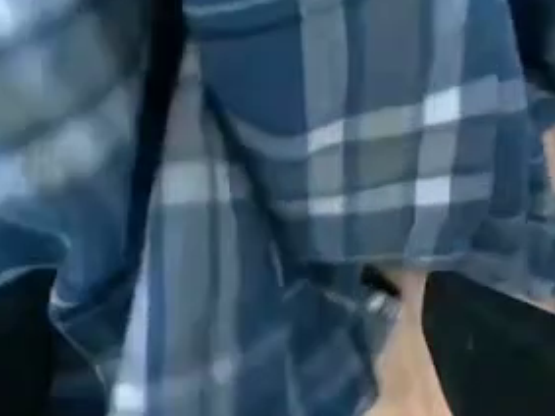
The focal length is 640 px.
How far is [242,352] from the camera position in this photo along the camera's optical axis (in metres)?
0.096

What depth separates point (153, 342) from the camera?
0.277 ft

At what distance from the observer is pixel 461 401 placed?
0.099m

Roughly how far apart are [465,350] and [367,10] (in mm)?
51

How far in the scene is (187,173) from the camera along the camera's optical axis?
0.088m

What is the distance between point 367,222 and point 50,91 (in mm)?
54

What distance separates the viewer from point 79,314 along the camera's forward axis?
9.0cm

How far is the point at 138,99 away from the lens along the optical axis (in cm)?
9.0

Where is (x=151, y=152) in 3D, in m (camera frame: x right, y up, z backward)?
(-0.019, 0.008, -0.092)

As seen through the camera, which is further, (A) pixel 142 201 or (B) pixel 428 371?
(B) pixel 428 371

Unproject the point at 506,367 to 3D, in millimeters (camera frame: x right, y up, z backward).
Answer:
(29, -21, -88)

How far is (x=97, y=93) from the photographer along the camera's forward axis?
0.085 metres

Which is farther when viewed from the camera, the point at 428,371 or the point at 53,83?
the point at 428,371

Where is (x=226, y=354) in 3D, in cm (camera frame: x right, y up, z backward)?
(-0.8, -2.1, -9.3)

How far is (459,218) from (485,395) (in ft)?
0.099

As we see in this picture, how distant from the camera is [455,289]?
0.101 metres

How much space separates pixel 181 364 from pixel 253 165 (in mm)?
31

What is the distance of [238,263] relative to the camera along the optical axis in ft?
0.308
